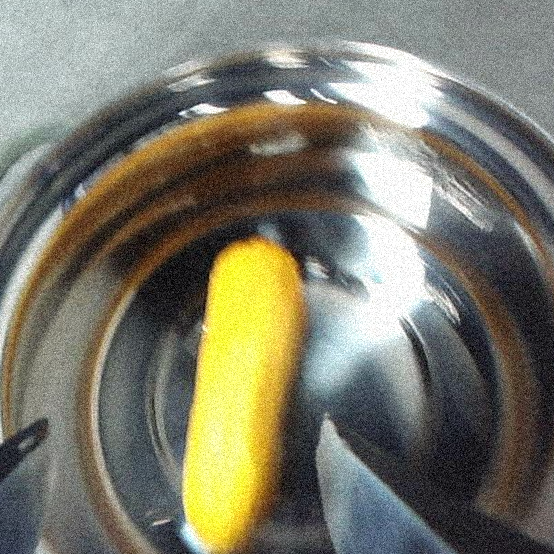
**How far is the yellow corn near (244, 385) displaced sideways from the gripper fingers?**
right 24 mm

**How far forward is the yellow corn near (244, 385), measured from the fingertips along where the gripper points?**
113 mm

